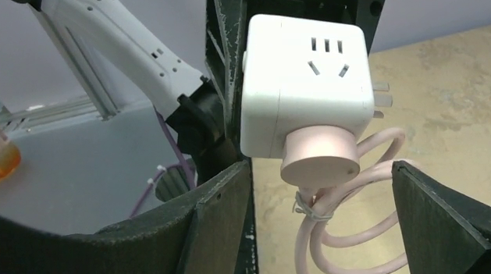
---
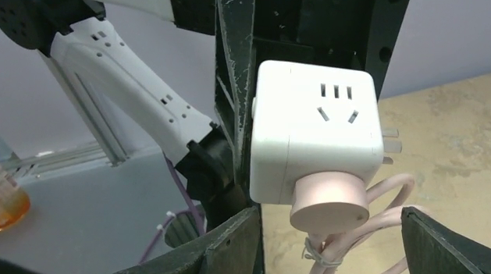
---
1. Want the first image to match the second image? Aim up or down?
up
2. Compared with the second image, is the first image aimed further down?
yes
